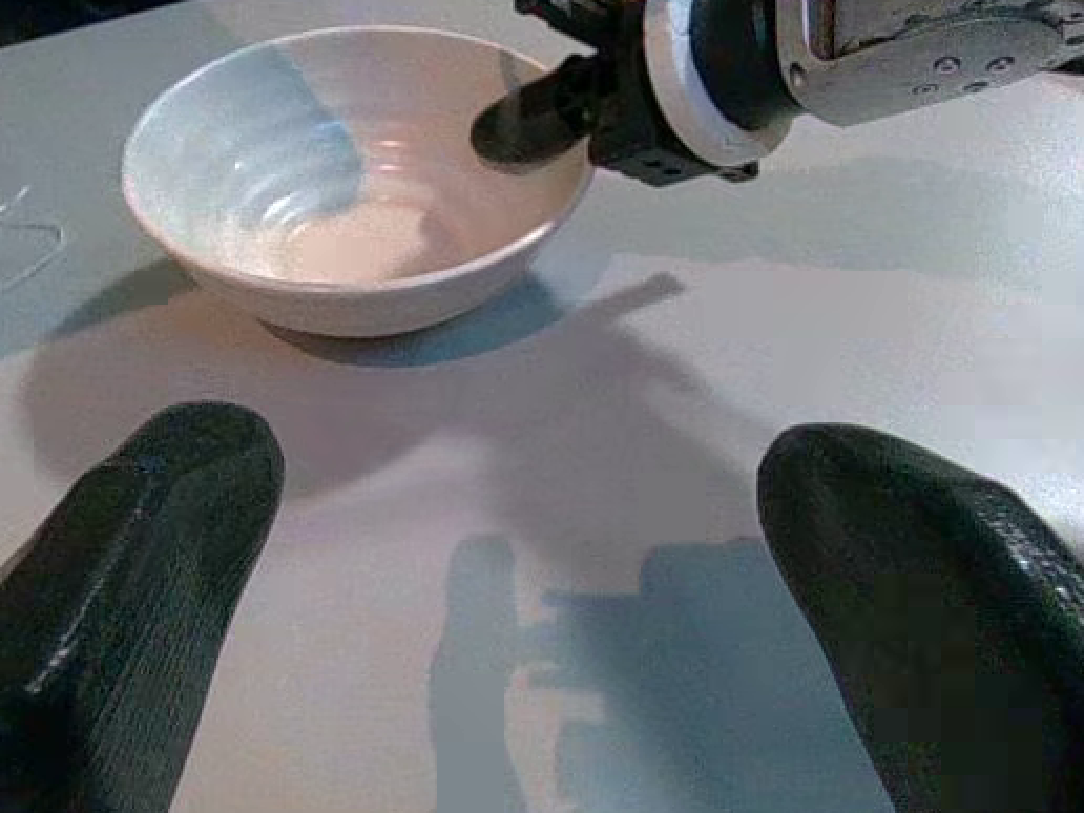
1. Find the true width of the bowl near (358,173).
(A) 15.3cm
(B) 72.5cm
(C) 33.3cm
A
